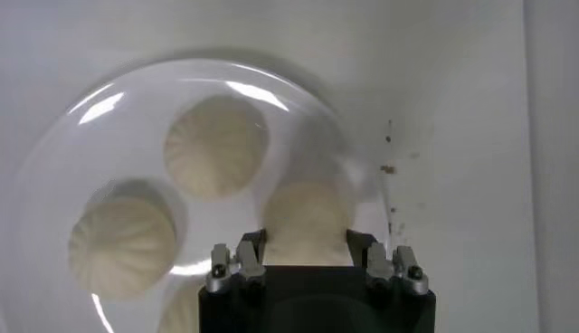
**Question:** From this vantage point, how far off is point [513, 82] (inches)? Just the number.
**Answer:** 11.8

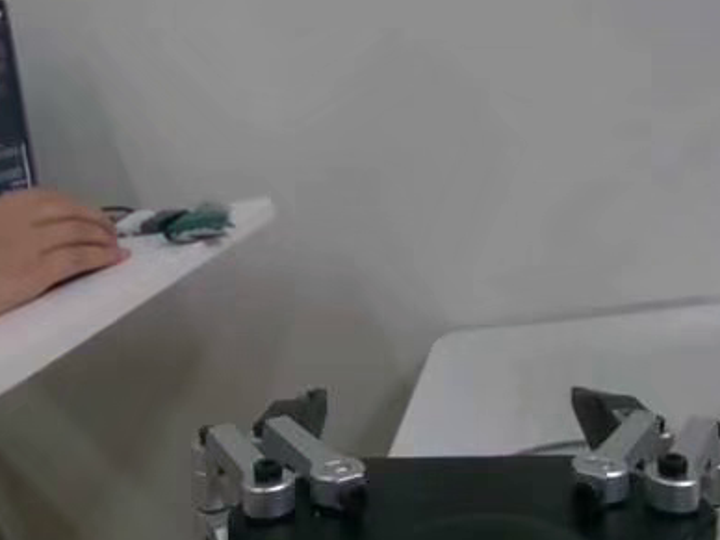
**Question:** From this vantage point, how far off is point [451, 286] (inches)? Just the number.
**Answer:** 27.3

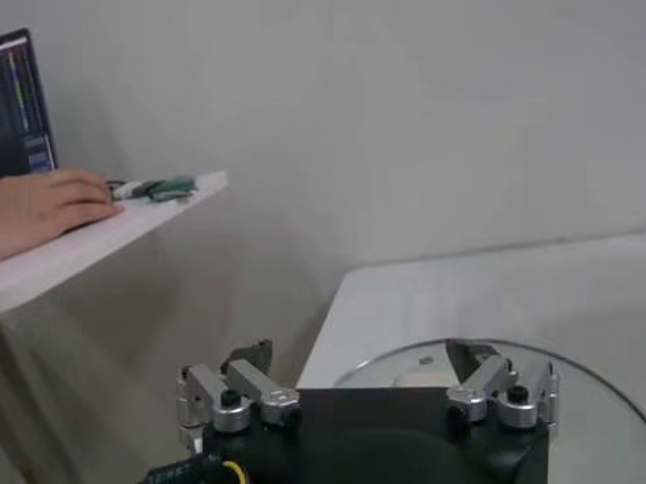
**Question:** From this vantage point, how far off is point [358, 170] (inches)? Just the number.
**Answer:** 25.7

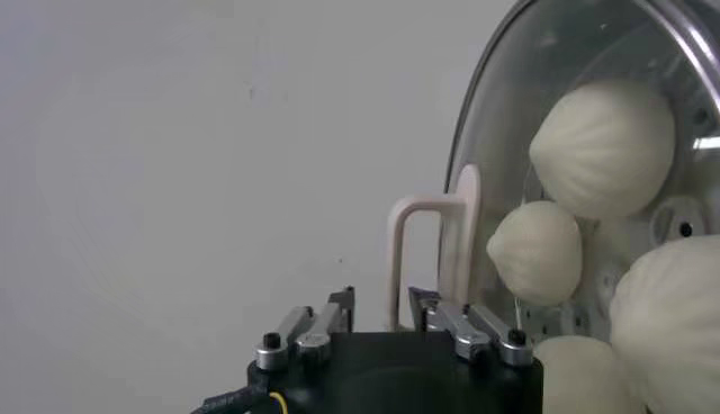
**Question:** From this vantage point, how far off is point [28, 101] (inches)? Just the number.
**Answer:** 19.6

